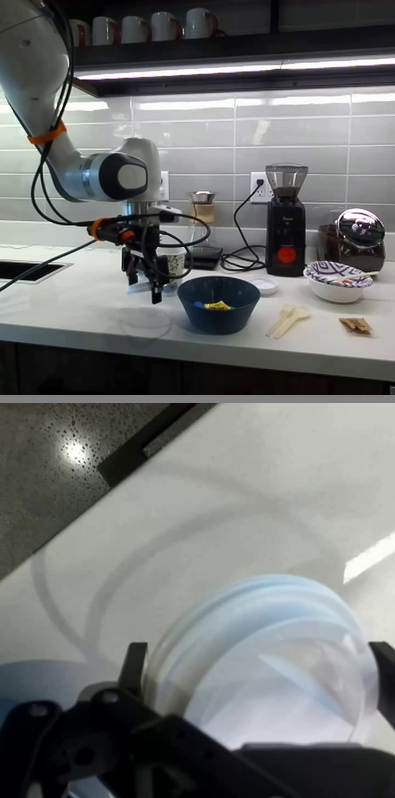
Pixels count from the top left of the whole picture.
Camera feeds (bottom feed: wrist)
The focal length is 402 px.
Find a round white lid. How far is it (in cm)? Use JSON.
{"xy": [259, 641], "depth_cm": 12.8}
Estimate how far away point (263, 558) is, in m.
0.189
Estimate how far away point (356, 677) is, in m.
0.145
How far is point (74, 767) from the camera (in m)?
0.113
